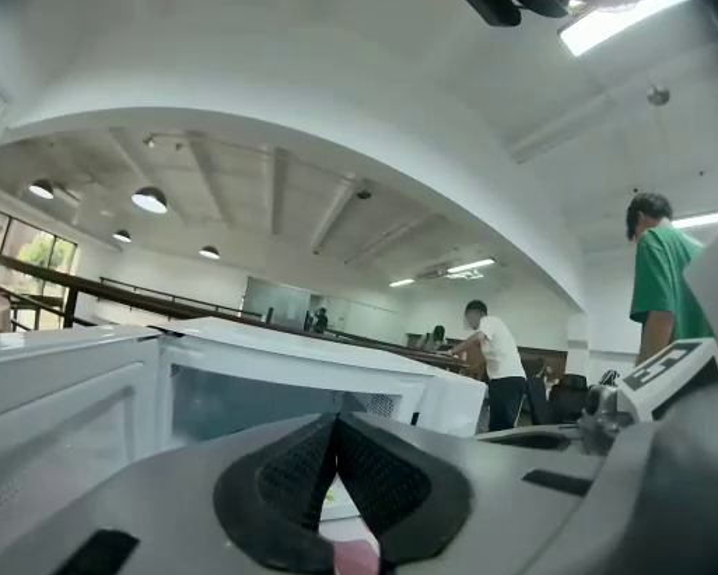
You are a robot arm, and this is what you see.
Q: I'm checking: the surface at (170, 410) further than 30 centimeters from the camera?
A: no
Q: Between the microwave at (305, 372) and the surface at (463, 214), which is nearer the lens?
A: microwave at (305, 372)
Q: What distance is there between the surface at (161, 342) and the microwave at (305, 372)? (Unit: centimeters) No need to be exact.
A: 15
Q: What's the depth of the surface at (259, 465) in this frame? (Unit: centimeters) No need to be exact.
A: 5
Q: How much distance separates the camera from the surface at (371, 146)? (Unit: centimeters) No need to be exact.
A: 134
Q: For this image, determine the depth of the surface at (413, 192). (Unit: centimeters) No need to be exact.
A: 159
